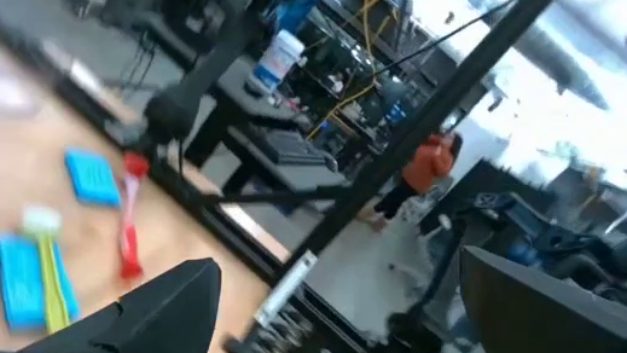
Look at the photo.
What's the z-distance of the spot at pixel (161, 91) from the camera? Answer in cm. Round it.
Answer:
About 73cm.
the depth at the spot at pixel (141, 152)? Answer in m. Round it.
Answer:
About 0.75m.
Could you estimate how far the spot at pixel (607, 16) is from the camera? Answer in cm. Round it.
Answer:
About 400cm.
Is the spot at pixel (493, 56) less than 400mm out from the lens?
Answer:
No.
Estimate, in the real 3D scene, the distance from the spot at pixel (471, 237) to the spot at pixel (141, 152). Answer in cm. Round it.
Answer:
About 64cm.
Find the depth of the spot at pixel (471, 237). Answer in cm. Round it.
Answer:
About 73cm.
